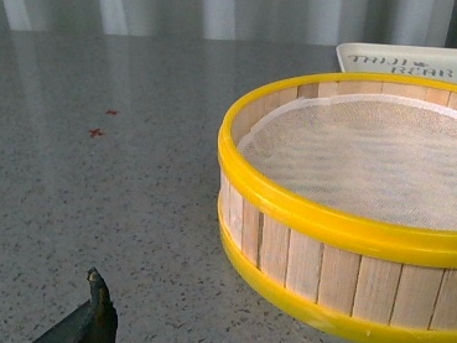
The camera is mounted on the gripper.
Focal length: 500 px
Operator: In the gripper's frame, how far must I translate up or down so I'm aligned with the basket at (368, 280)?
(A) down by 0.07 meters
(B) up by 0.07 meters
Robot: (A) down by 0.07 meters
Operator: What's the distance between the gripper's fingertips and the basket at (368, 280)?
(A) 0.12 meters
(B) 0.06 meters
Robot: (A) 0.12 meters
